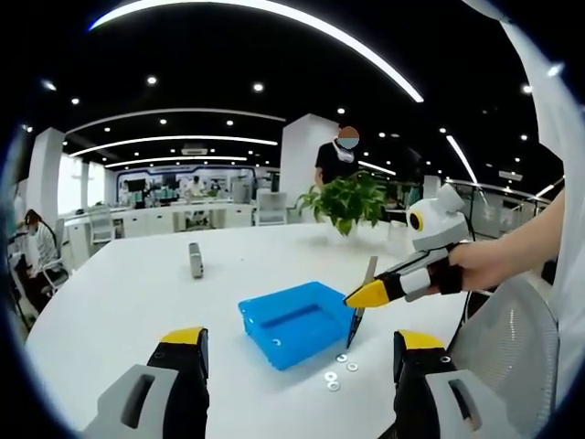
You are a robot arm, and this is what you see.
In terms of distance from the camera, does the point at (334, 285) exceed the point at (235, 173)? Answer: no
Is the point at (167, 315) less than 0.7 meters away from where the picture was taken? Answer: yes
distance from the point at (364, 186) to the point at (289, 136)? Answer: 3.33 meters
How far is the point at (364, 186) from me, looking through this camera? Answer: 0.76 meters
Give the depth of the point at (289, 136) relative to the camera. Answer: 3.49 meters
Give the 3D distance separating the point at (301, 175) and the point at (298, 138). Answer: 0.75 meters
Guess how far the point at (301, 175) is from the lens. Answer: 3.23 meters
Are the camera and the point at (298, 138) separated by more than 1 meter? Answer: yes
